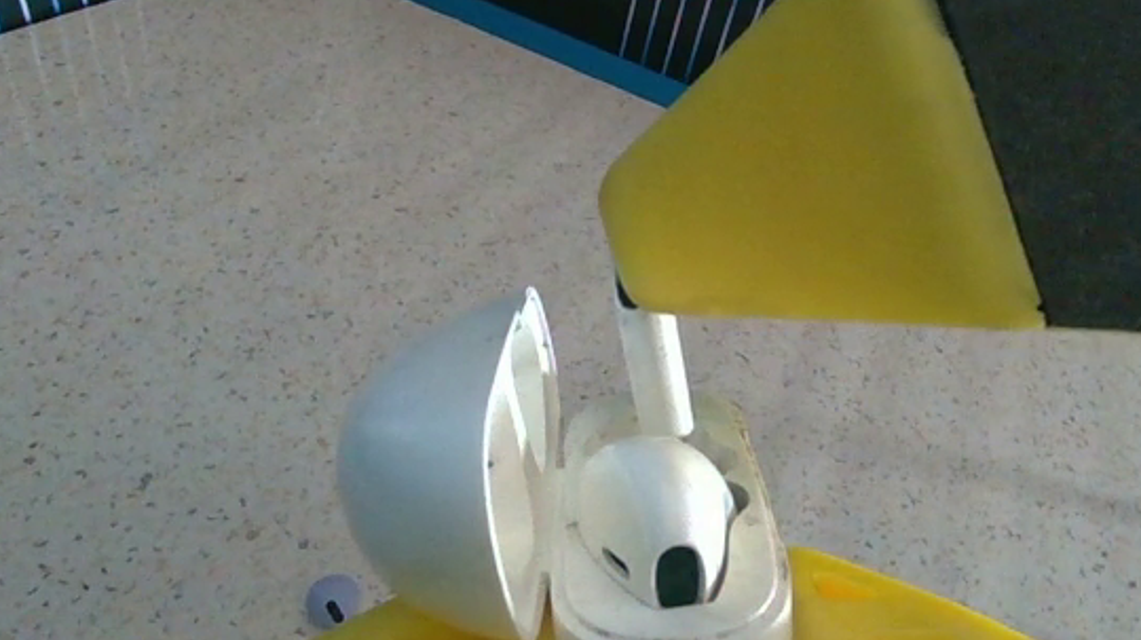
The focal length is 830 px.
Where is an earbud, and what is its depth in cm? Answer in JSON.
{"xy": [653, 499], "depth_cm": 6.6}
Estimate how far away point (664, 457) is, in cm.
6.9
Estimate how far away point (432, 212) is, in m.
0.434
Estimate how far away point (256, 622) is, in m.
0.262
